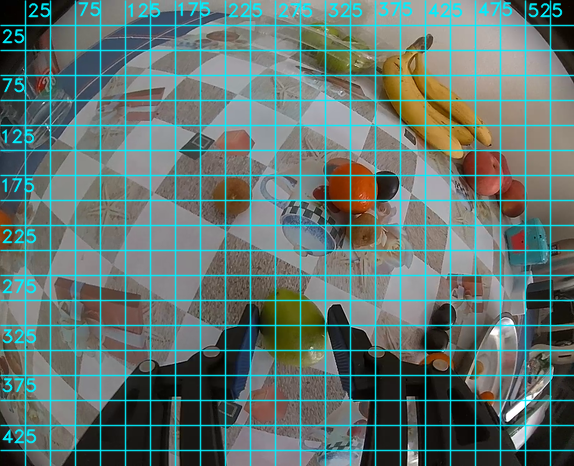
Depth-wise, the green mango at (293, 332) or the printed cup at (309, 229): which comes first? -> That would be the green mango.
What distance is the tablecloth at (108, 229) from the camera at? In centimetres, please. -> It's about 12.3 cm away.
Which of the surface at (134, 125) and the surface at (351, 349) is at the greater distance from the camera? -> The surface at (134, 125), it's more distant.
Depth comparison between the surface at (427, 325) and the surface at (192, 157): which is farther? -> The surface at (427, 325) sits farther back.
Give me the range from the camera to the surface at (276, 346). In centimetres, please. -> The surface at (276, 346) sits about 11.5 cm away.
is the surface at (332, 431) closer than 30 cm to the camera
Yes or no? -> Yes
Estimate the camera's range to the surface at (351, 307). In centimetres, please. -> 16.1 cm or so.
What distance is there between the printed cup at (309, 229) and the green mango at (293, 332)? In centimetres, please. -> Roughly 8.0 cm in a straight line.
